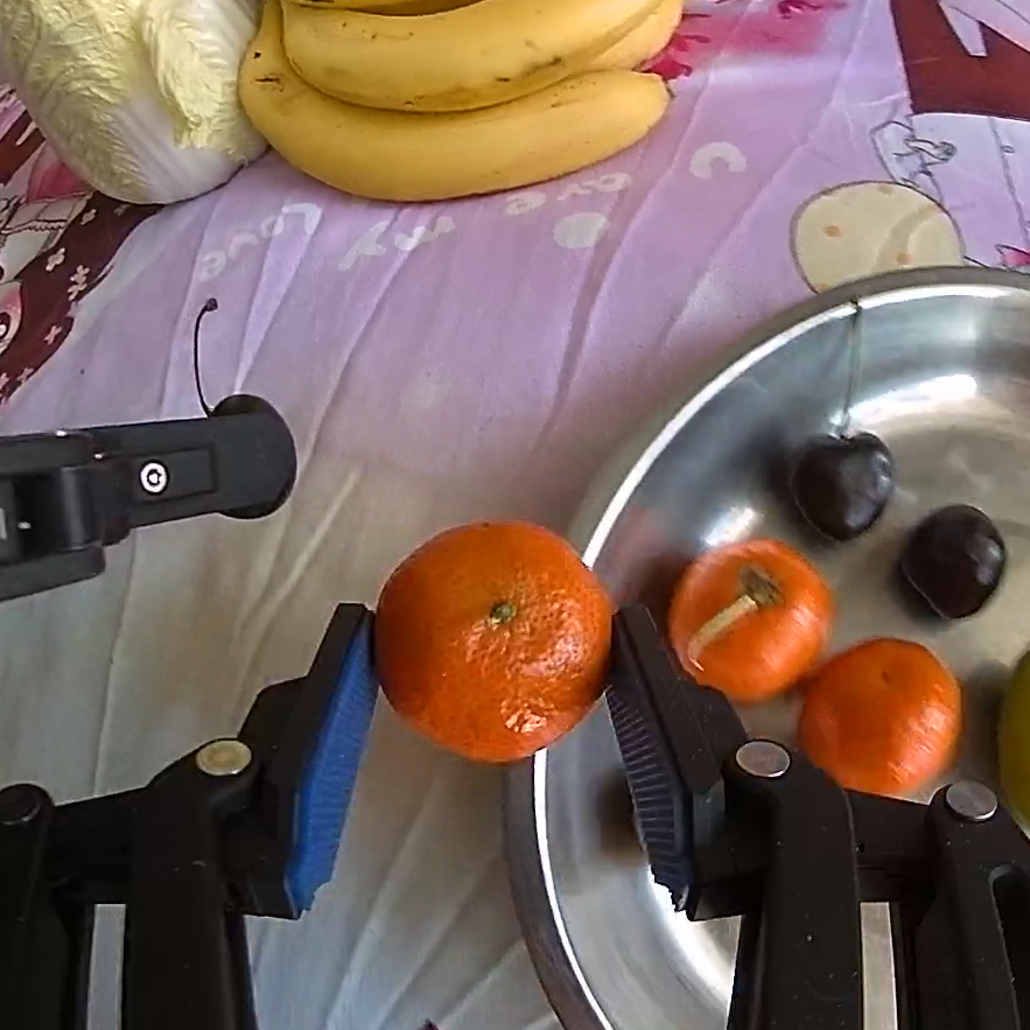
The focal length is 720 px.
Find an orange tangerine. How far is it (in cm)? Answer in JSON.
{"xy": [495, 639], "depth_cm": 10.4}
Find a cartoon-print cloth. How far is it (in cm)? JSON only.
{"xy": [470, 310], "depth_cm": 23.4}
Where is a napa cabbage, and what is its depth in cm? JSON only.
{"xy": [119, 20], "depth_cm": 20.3}
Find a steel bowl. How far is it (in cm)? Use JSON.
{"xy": [994, 310], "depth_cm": 15.8}
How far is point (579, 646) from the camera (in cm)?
10.7
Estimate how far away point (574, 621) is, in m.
0.108
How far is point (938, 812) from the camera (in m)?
0.064
